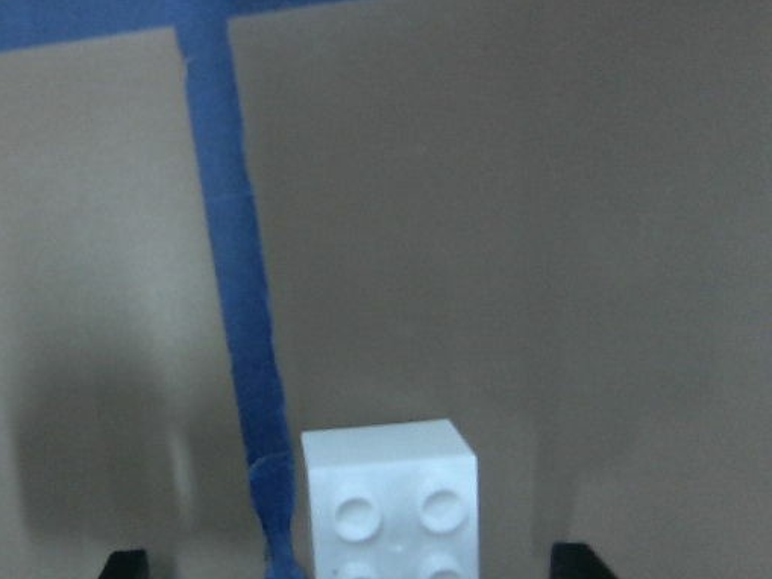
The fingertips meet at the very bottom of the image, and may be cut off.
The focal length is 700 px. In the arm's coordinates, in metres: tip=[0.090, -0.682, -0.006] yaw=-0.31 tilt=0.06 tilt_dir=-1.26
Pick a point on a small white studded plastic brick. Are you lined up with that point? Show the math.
Small white studded plastic brick: at (393, 487)
Spot straight below the gripper: (345, 567)
Gap right in the picture ≈ 0.008 m
Gap up in the picture ≈ 0.027 m
Picture right, in the arm's axes = (cos(yaw), sin(yaw)) = (cos(-0.31), sin(-0.31)) = (0.952, -0.305)
Picture up, in the arm's axes = (-sin(yaw), cos(yaw)) = (0.305, 0.952)
Move = gap right × picture right + gap up × picture up = 0.008 × (0.952, -0.305) + 0.027 × (0.305, 0.952) = (0.016, 0.023) m
New position = tip + move = (0.090, -0.682) + (0.016, 0.023) = (0.106, -0.659) m
Distance to move = √(0.016² + 0.023²) = 0.028 m
Lined up (within 0.02 m)? 0.028 ≥ 0.02, so no
